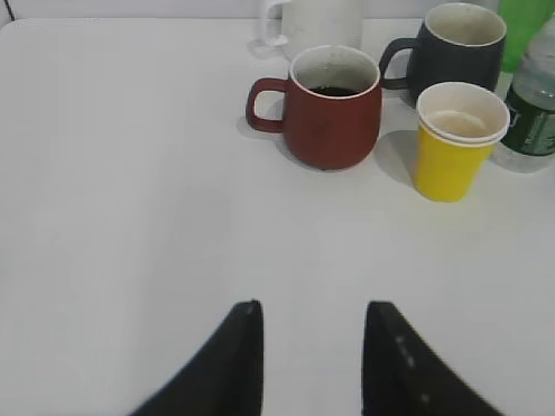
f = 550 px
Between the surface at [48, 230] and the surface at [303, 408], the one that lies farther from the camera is the surface at [48, 230].
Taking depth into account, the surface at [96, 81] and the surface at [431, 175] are 35.8 cm apart.
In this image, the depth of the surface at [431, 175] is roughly 45.5 cm.
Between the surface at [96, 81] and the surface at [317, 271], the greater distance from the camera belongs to the surface at [96, 81].
